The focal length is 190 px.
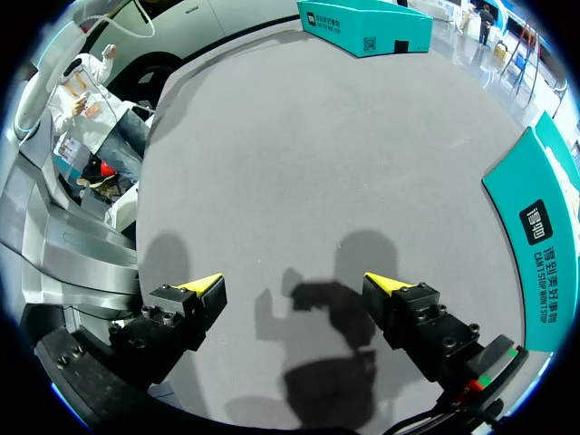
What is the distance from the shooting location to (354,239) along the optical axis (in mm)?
215

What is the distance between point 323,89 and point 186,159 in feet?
1.00

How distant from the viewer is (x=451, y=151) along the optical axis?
8.70 inches

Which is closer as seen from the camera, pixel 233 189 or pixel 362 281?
pixel 362 281

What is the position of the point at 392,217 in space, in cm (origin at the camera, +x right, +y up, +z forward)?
(12.4, -0.9, 21.3)

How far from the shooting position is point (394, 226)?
20.9 centimetres

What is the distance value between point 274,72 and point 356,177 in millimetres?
354

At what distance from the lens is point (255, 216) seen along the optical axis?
0.25m

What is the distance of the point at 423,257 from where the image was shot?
18.6cm

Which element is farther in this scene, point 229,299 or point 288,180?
point 288,180

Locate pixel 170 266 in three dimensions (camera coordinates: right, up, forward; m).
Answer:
(-0.195, -0.092, 0.255)

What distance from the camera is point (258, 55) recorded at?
454 millimetres

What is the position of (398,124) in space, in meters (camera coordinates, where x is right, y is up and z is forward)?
(0.175, 0.139, 0.258)

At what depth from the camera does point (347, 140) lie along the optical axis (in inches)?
10.46

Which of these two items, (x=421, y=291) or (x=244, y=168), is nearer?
(x=421, y=291)

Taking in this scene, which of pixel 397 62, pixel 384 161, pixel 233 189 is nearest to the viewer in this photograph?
pixel 384 161

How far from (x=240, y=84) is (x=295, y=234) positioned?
0.40 metres

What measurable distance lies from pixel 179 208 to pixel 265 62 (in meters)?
0.44

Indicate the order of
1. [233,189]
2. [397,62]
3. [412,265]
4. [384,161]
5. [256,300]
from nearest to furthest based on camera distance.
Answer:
[412,265]
[256,300]
[384,161]
[233,189]
[397,62]

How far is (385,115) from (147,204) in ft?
1.60

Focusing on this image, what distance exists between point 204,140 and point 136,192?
25.90 inches

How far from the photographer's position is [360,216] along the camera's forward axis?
0.22m

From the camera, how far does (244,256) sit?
0.775 feet
